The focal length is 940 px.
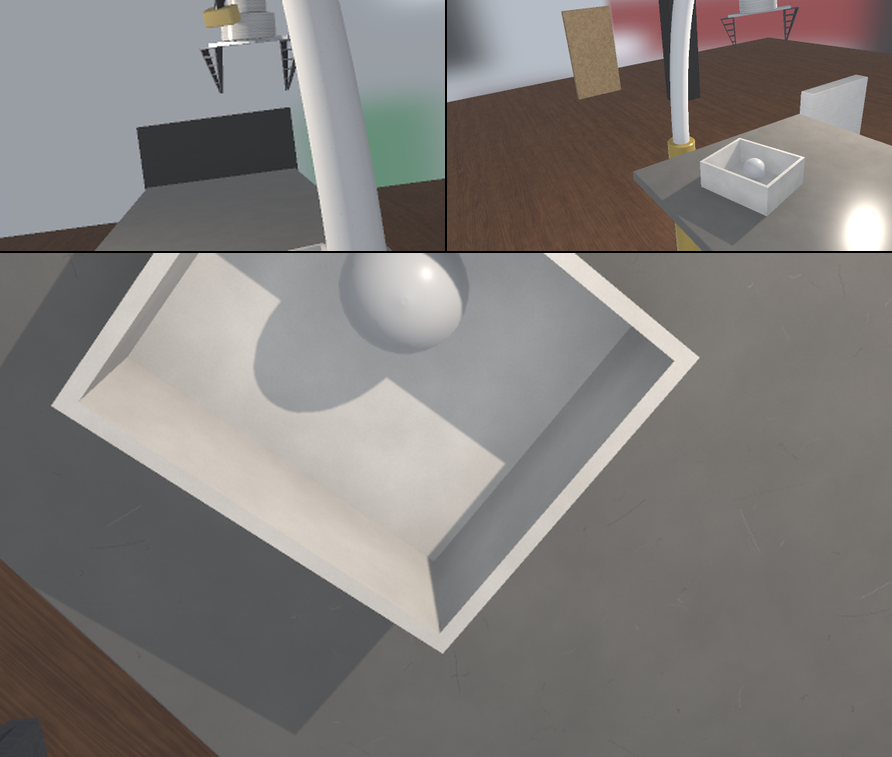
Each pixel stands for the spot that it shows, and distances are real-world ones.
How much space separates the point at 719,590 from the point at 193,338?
0.304 m

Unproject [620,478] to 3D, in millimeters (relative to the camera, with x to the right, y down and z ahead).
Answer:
(91, -14, 486)

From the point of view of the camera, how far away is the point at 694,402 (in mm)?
471

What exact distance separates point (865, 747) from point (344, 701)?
0.313m

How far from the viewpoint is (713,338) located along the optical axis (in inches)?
18.07

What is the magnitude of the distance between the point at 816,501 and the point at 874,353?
82mm

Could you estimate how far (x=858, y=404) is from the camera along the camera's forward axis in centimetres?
47.6

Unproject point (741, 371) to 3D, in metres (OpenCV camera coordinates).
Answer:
(0.149, -0.066, 0.466)

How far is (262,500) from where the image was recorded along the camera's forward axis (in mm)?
419

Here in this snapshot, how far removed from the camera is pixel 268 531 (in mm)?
405

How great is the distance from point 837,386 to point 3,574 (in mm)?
1128

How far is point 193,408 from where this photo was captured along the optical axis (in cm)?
45.0

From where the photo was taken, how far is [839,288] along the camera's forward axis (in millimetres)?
452

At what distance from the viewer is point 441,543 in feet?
1.614

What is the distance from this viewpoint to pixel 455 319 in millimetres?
403

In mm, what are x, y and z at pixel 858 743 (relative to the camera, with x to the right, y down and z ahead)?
(248, 144, 561)
